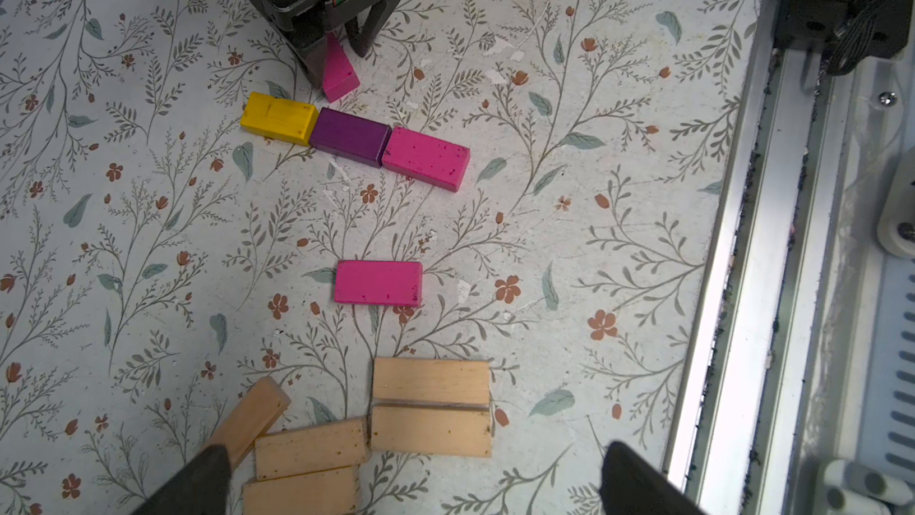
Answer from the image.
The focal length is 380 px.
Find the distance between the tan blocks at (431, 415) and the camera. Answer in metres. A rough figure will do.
Looks like 0.24 metres.

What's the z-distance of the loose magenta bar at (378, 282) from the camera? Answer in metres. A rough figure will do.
The depth is 0.26 metres.

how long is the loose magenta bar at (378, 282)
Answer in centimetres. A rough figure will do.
I'd guess 6 centimetres.

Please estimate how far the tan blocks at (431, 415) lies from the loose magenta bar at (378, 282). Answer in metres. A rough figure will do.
Best guess: 0.09 metres.

